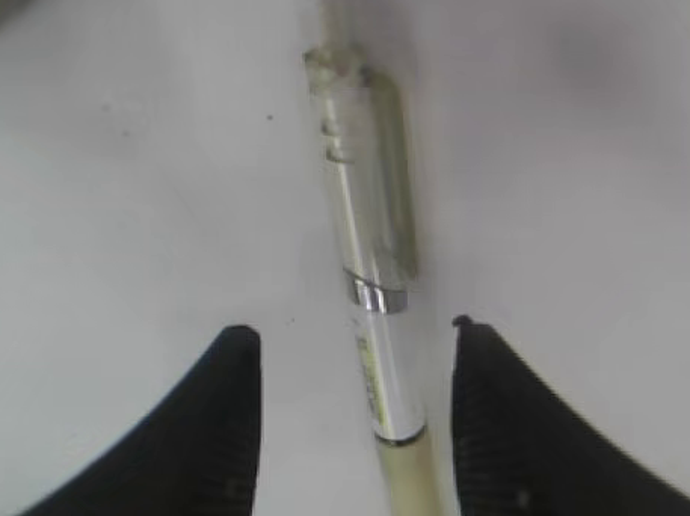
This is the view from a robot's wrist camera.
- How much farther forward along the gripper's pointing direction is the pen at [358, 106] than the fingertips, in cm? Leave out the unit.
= 2.7
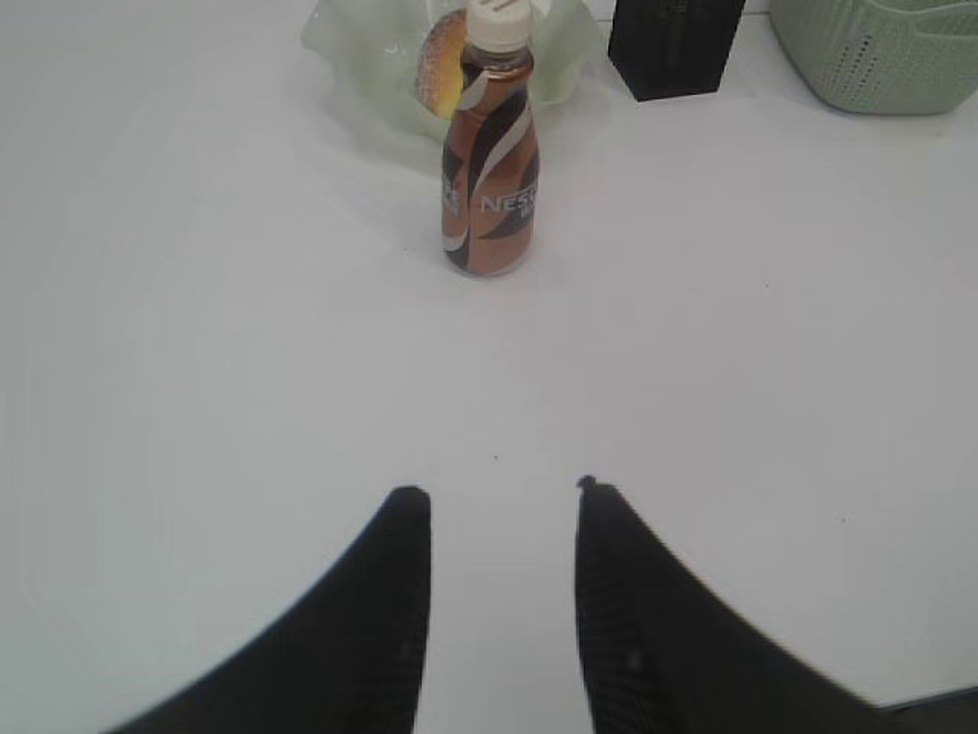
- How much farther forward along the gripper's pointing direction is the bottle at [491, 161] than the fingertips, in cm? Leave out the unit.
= 31.7
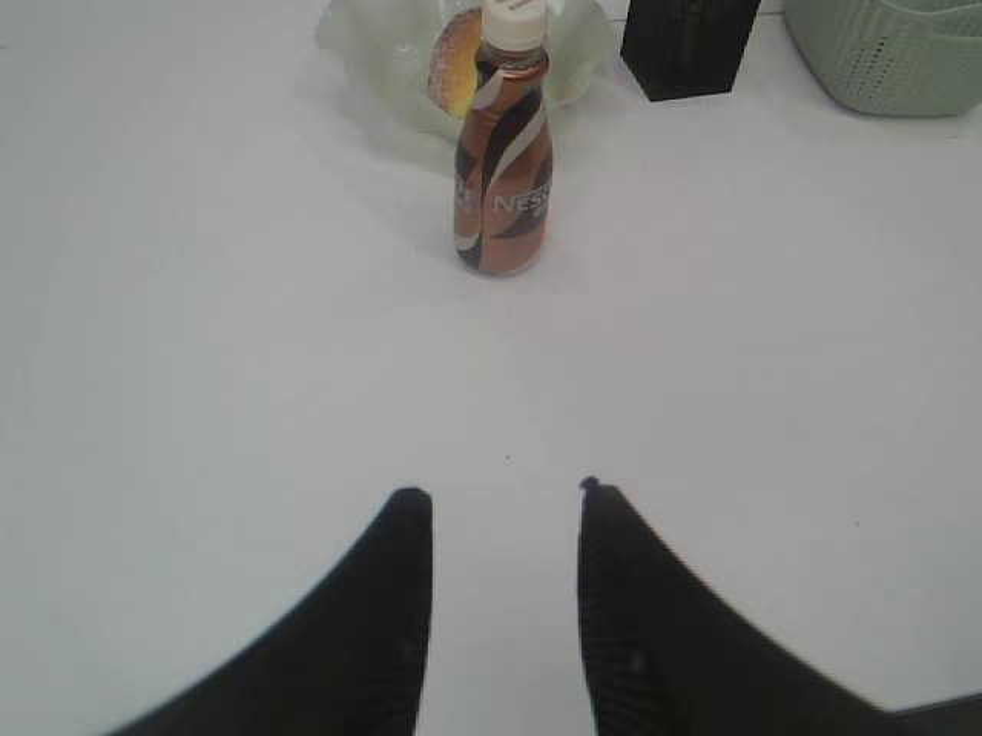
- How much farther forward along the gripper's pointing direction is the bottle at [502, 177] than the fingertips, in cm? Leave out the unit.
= 32.1
